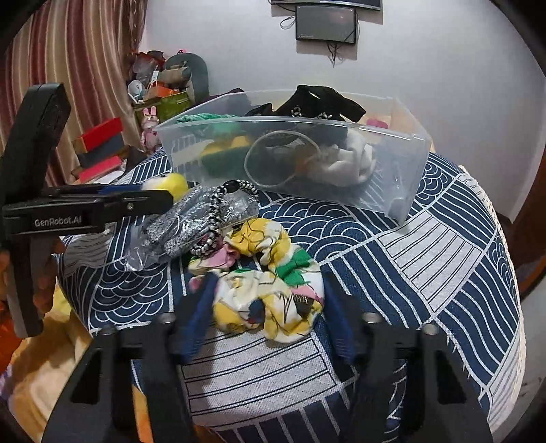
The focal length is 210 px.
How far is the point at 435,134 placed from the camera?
1.064 m

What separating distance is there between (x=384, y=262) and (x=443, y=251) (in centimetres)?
5.9

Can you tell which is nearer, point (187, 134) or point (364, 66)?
point (187, 134)

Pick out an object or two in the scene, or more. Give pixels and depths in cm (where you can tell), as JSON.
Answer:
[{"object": "floral yellow scrunchie", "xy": [269, 290], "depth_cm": 10.2}, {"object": "clear bag", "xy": [191, 224]}, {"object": "clear plastic bin", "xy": [403, 190]}]

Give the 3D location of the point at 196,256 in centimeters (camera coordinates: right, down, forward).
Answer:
(-4.7, 2.0, 13.6)

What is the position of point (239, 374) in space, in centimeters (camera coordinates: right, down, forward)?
(-1.4, 7.6, 8.8)

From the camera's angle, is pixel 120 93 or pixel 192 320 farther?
pixel 120 93

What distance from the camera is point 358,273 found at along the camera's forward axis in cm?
12.5

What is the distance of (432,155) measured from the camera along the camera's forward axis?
0.201m

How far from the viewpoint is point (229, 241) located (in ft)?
0.447

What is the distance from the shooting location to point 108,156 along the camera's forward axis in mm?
854

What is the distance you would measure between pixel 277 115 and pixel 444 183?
7.55 inches

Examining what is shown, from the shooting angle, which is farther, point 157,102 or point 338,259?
point 157,102

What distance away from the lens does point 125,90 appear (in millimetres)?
1220

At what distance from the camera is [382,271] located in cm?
12.3

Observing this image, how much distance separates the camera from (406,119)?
14.0 centimetres

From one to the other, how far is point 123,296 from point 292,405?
13.8cm

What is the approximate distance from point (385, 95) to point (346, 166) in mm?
1469
